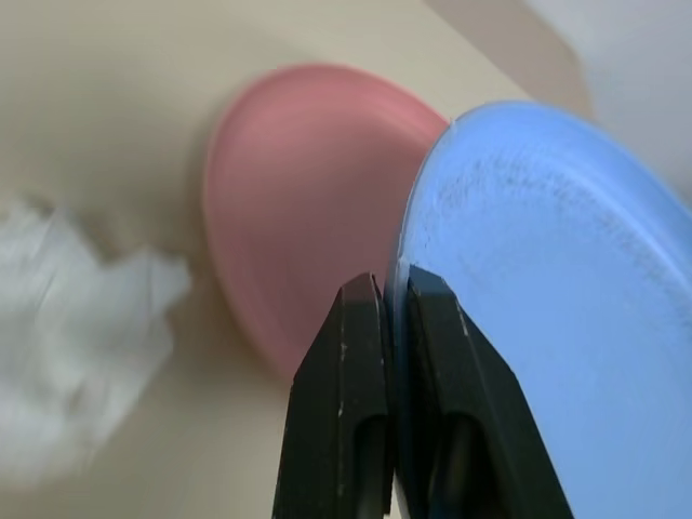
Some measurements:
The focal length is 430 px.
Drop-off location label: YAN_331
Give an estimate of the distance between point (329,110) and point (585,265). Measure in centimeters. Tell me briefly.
I'd say 14.3 cm.
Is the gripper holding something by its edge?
Yes, the gripper is holding something by its edge.
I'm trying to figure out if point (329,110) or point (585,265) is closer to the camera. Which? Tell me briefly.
Point (585,265).
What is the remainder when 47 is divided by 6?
The remainder is 5
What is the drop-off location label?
The drop-off location label is YAN_331.
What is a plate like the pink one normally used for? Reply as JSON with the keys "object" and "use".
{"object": "pink plate", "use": "serving or holding food"}
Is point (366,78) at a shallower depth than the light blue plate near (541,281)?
No.
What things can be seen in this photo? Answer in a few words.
Two plates, crumpled white material, black gripper jaws
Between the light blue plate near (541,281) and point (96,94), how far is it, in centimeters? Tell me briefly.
I get 19.3 cm.
